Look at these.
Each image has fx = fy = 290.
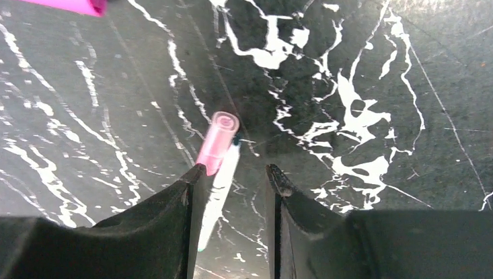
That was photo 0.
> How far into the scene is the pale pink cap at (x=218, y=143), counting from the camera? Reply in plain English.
Roughly 144 millimeters from the viewpoint.
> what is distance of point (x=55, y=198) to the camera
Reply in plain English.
Somewhere near 240 millimeters.
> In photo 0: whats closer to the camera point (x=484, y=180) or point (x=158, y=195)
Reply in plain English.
I'd say point (x=158, y=195).
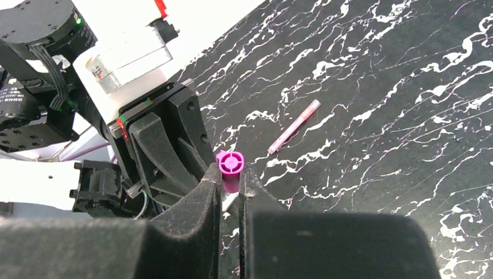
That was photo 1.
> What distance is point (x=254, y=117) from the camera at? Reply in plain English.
I'd estimate 542 millimeters.
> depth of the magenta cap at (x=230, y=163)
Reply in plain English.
Roughly 135 millimeters.
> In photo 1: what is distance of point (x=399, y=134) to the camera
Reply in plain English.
The camera is 419 millimeters from point (x=399, y=134).
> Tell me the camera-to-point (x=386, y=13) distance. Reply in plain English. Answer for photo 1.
Approximately 513 millimeters.
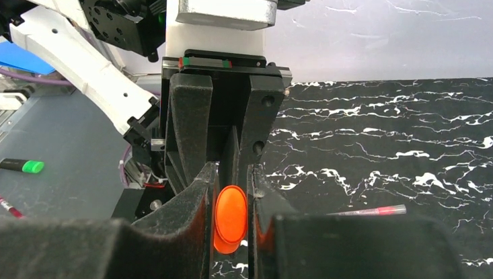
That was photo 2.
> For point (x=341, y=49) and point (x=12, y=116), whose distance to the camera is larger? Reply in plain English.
That would be point (x=12, y=116).
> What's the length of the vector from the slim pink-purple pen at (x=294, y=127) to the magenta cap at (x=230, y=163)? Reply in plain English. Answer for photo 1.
Straight line: 367 millimeters.
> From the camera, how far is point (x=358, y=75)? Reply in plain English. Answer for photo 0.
Estimated at 117 millimeters.
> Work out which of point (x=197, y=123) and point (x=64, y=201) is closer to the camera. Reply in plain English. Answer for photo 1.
That would be point (x=197, y=123).
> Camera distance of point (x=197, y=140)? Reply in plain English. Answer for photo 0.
160 millimeters.
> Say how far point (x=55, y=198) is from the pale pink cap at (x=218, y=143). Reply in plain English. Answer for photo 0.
Roughly 178 millimeters in a straight line.
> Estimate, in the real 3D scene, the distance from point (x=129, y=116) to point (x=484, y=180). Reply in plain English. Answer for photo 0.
It comes to 185 millimeters.
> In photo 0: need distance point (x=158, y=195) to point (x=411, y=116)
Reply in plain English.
The distance is about 109 millimeters.
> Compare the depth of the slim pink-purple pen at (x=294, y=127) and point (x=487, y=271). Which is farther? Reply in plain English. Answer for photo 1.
Farther: the slim pink-purple pen at (x=294, y=127)
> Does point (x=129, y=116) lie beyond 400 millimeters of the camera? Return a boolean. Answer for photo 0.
False
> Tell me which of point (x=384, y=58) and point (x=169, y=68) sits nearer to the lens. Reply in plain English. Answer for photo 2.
Point (x=169, y=68) is nearer.
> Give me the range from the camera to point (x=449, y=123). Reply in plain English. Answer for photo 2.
I'd say 499 millimeters.
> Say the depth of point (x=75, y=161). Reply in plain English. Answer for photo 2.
Roughly 594 millimeters from the viewpoint.
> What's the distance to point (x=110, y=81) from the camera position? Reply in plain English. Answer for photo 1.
About 171 millimeters from the camera.
